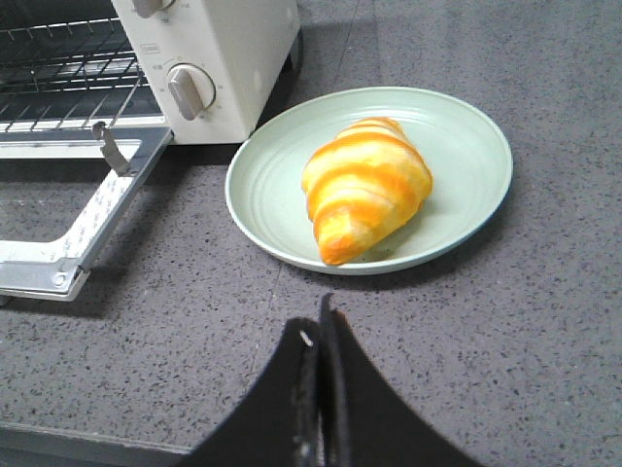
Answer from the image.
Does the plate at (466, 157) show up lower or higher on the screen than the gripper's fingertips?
The plate at (466, 157) is higher in the frame.

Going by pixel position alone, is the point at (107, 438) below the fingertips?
Yes.

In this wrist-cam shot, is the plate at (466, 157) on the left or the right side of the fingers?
Hmm, right.

